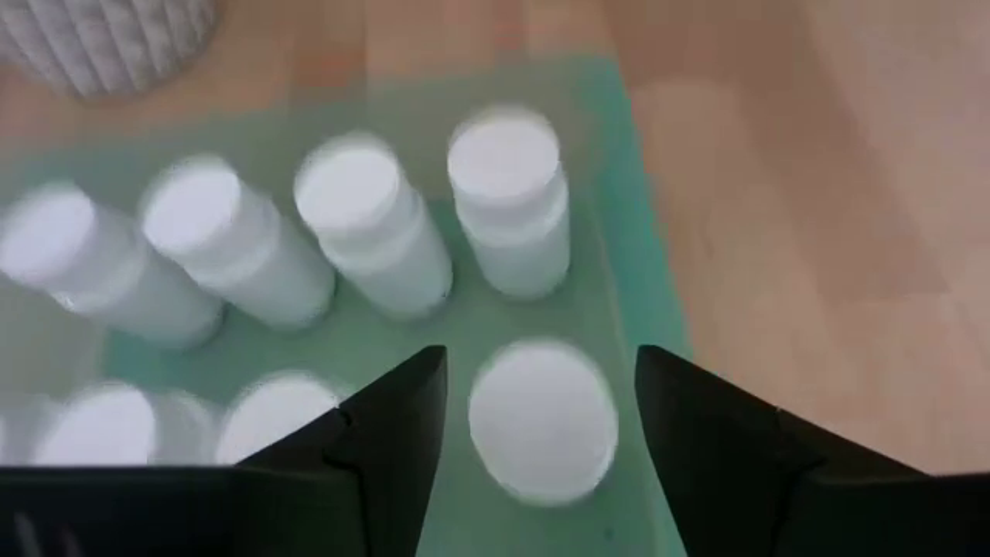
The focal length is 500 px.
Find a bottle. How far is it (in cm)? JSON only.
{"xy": [214, 225], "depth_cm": 16.1}
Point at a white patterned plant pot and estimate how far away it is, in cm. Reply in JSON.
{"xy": [101, 47], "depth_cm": 27.8}
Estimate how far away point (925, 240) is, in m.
0.19
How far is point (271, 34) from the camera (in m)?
0.31
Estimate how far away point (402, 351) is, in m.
0.21
